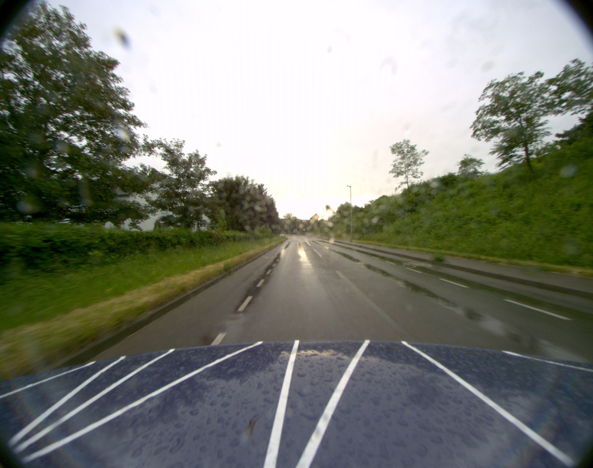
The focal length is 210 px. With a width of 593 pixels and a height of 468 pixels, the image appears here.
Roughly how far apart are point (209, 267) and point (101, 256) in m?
3.83

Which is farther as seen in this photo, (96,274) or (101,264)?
(101,264)

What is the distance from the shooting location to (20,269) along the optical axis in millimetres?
5651

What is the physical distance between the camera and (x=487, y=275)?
21.4 ft

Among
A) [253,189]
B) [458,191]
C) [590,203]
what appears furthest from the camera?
[253,189]

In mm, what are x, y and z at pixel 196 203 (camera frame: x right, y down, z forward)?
(-7084, -2279, 14636)

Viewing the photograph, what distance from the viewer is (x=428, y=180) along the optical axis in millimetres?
26182

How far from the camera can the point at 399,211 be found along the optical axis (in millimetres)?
24354

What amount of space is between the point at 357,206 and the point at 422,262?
6299 centimetres

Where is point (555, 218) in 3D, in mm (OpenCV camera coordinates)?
(10635, -746, 8578)

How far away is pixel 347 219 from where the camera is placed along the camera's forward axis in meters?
62.6

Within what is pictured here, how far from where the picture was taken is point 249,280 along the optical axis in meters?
7.78

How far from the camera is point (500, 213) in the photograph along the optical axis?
1154 cm

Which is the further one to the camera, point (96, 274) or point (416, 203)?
point (416, 203)

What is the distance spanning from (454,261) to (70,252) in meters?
14.9

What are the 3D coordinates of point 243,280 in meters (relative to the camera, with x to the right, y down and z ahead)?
(-2.01, 1.64, 7.75)

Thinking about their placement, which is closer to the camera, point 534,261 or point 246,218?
point 534,261

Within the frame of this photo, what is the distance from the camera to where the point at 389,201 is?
3058 cm

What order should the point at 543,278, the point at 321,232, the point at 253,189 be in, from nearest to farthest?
the point at 543,278 < the point at 253,189 < the point at 321,232

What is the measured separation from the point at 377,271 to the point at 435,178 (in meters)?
23.2

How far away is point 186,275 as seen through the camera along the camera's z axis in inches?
279

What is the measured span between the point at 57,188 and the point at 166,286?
6.04 metres

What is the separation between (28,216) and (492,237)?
24.0 m
